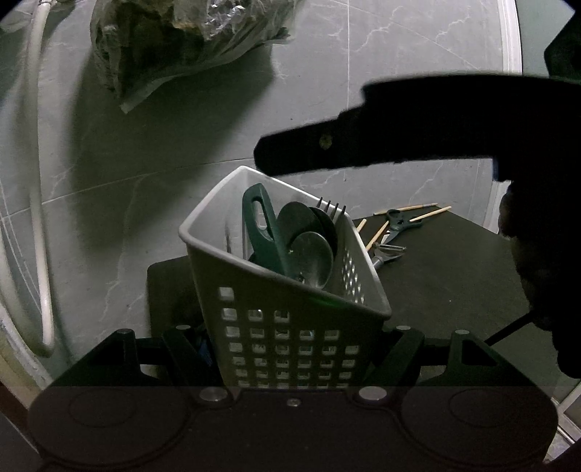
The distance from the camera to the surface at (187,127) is 0.329 metres.
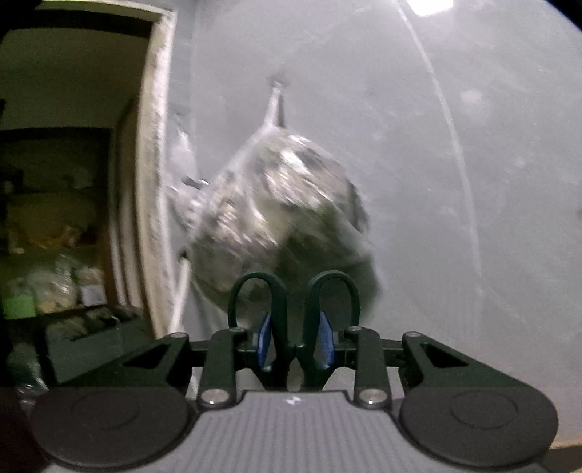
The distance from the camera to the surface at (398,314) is 0.344 metres.
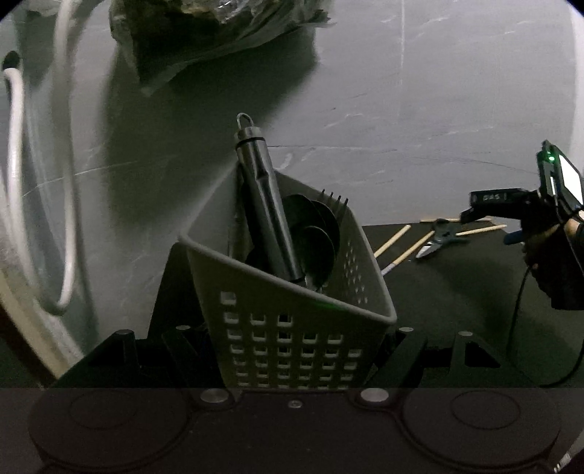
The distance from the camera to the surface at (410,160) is 0.424 metres.
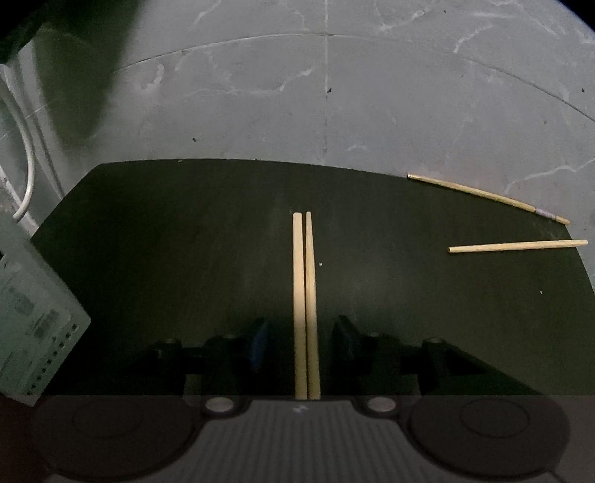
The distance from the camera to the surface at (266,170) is 0.274 metres.
